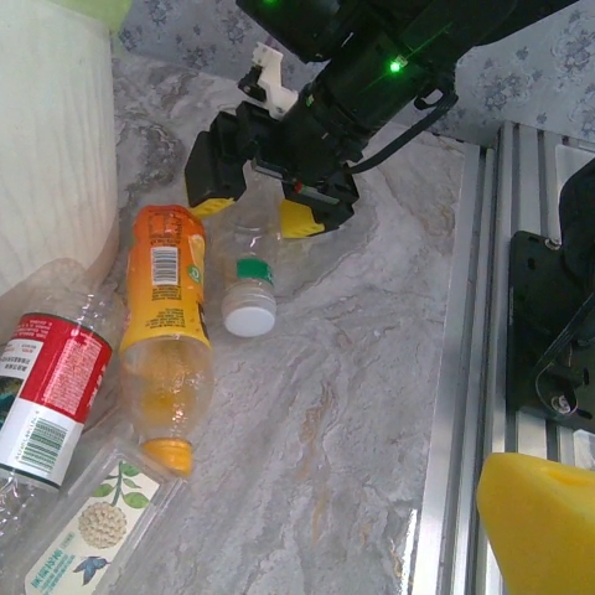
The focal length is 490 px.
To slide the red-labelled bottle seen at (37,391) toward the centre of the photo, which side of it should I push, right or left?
left

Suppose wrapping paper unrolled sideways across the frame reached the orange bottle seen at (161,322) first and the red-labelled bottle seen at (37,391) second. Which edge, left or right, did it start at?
right

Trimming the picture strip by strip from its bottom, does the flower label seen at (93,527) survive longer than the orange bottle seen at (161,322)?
no

